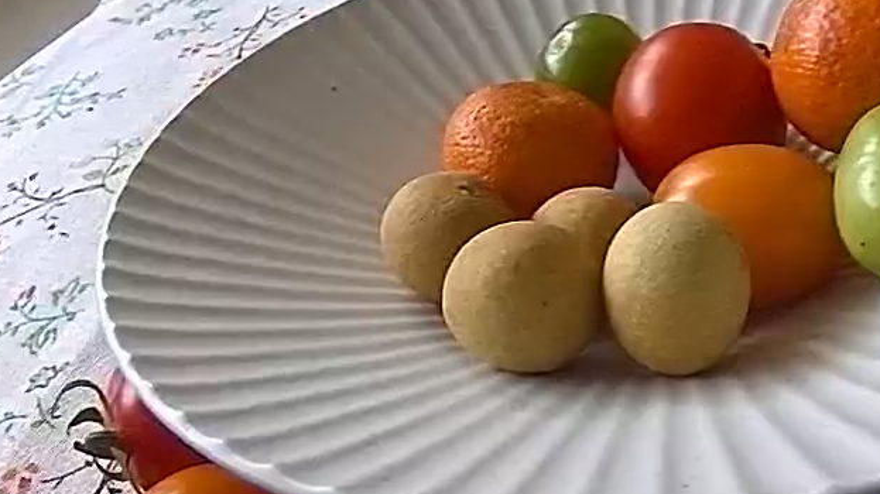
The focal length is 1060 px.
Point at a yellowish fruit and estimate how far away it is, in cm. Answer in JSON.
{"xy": [675, 275], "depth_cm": 16.4}
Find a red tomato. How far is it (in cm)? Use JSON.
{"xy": [691, 91], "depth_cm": 20.9}
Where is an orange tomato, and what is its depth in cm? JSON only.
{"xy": [770, 192], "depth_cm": 18.5}
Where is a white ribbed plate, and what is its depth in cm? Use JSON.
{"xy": [260, 319], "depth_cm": 18.0}
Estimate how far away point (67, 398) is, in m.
0.221
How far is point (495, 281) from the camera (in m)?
0.171
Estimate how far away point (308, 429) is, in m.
0.147
